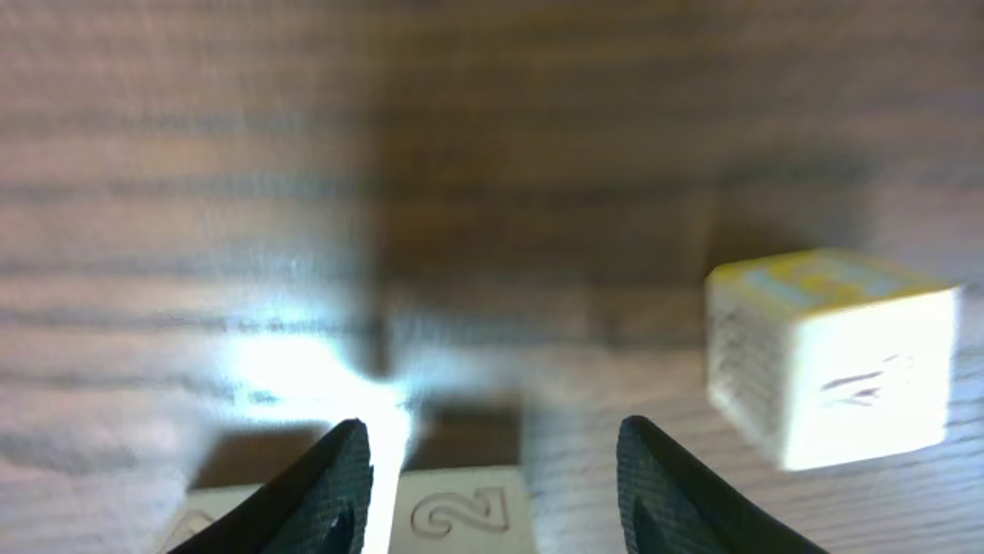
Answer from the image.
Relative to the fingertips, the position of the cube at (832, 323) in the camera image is higher.
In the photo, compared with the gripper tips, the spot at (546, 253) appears higher.
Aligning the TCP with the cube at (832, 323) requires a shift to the right.
